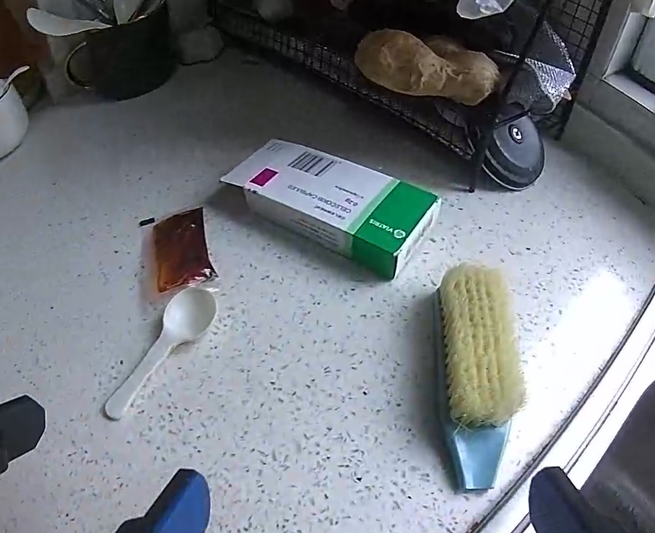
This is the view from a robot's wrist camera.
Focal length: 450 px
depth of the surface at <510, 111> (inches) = 10.8
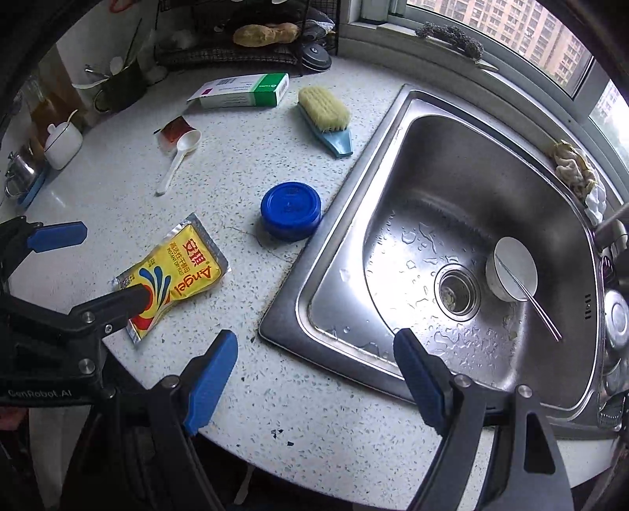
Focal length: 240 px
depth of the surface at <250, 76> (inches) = 9.3
